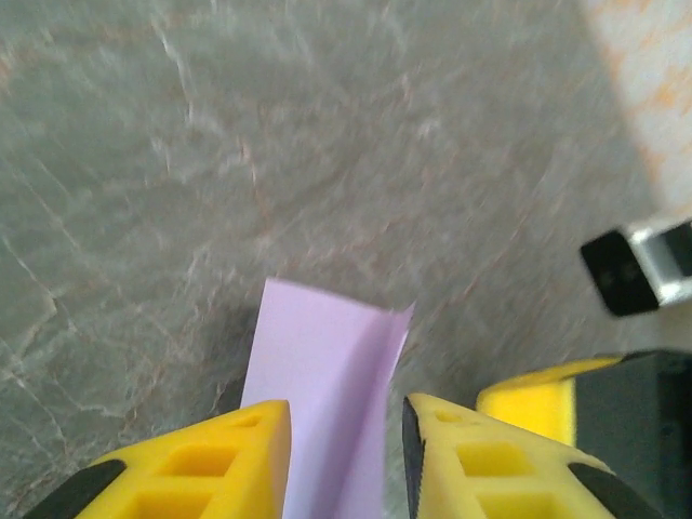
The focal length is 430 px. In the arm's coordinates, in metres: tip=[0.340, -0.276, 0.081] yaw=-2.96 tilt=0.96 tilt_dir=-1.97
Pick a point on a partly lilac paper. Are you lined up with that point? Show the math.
Partly lilac paper: pixel (325, 348)
Where the gripper would land if lowered straight down: (224, 411)
Error right in the image ≈ 0.042 m
Error up in the image ≈ 0.024 m
Image right, in the arm's axes = (cos(yaw), sin(yaw)) = (cos(-2.96), sin(-2.96)) = (-0.984, -0.181)
Image up, in the arm's axes = (-sin(yaw), cos(yaw)) = (0.181, -0.984)
Move = error right × image right + error up × image up = 0.042 × (-0.984, -0.181) + 0.024 × (0.181, -0.984) = (-0.037, -0.031) m
Target = tip + move = (0.340, -0.276) + (-0.037, -0.031) = (0.303, -0.307) m
Distance to move = √((-0.037)² + (-0.031)²) = 0.048 m
Lined up (within 0.02 m)? 0.048 ≥ 0.02, so no
